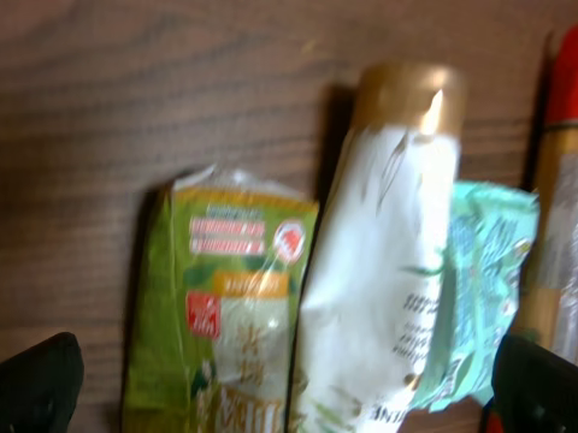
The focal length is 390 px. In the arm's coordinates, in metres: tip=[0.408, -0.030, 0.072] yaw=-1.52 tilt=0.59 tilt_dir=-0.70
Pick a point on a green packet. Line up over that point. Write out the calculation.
Green packet: at (233, 227)
Spot straight below the gripper: (232, 316)
Error right in the image: about 0.000 m
Error up in the image: about 0.029 m
Image right, in the arm's axes = (cos(yaw), sin(yaw)) = (cos(-1.52), sin(-1.52)) = (0.051, -0.999)
Image up, in the arm's axes = (-sin(yaw), cos(yaw)) = (0.999, 0.051)
Move = error right * image right + error up * image up = 0.000 * (0.051, -0.999) + 0.029 * (0.999, 0.051) = (0.029, 0.001) m
Goal = tip + move = (0.408, -0.030) + (0.029, 0.001) = (0.437, -0.029) m
Distance to move = sqrt(0.029^2 + 0.001^2) = 0.029 m
Already lined up (within 0.02 m)? 0.029 >= 0.02, so no
